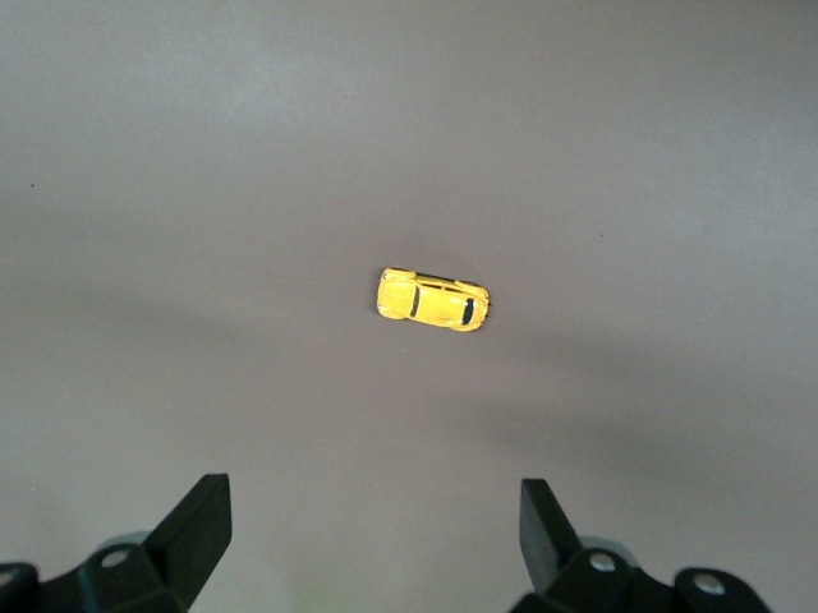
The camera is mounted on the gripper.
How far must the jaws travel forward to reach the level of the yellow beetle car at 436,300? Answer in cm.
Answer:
29
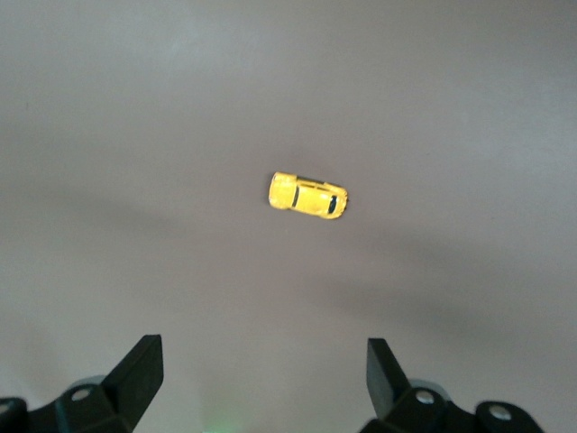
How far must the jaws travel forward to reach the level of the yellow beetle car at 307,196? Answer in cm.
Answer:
30
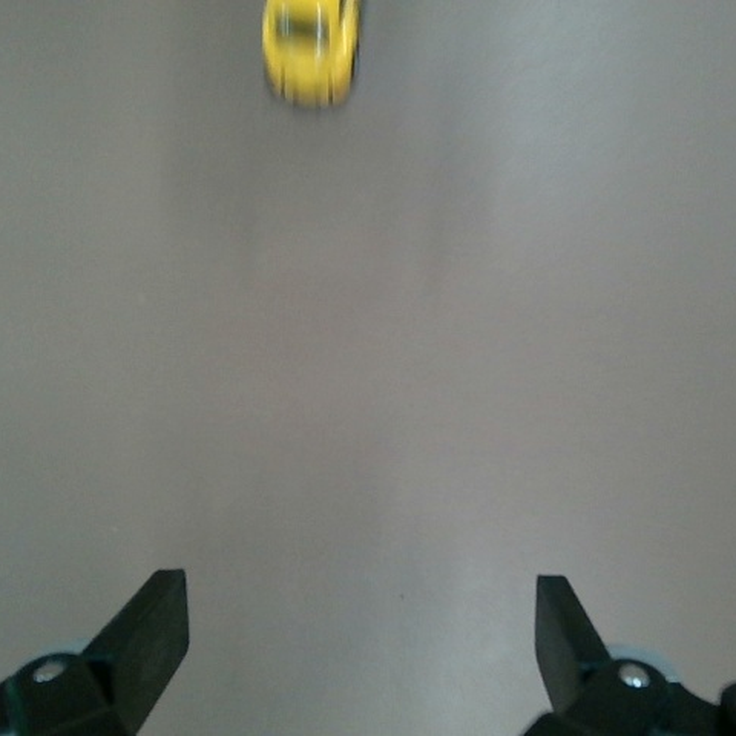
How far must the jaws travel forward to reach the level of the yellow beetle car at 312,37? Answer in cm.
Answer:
14
